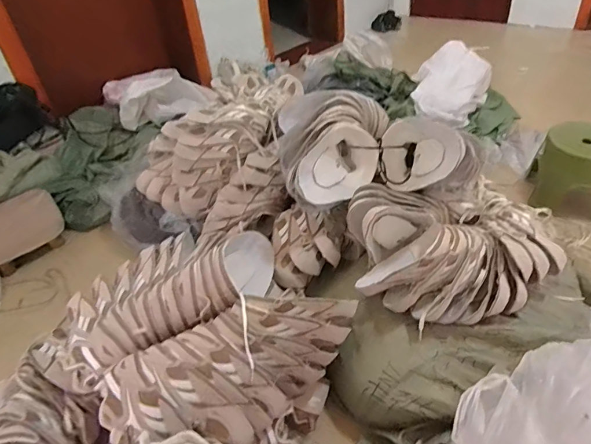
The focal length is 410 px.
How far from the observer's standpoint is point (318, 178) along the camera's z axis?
995mm

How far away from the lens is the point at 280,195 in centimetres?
122.4

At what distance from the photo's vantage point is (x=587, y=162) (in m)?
1.23

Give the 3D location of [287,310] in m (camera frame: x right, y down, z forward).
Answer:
(-0.014, 0.165, 0.772)

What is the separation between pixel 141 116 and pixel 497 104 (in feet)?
5.66

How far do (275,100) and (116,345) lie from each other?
2.824ft

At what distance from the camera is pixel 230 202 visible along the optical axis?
1195 millimetres

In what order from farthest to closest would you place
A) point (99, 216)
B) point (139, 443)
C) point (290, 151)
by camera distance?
point (99, 216)
point (290, 151)
point (139, 443)

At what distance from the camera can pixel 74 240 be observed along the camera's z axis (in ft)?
4.75

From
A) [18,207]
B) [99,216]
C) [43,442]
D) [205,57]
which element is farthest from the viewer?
[205,57]

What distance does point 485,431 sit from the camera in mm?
603

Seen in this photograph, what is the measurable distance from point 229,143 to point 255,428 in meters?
0.74

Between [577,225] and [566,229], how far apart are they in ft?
0.12

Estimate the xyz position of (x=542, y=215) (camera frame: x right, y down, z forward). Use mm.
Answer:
(579, -15, 920)

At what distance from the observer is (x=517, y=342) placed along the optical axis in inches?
31.09

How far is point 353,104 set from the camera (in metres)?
1.21

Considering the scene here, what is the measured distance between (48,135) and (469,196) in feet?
4.83

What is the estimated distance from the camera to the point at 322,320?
2.604 feet

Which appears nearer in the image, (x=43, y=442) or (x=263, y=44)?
(x=43, y=442)

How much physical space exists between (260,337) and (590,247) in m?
1.08

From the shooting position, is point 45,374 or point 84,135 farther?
point 84,135

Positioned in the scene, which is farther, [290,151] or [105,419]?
[290,151]

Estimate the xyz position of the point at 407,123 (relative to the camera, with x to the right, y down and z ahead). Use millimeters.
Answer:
(285, -251, 1016)
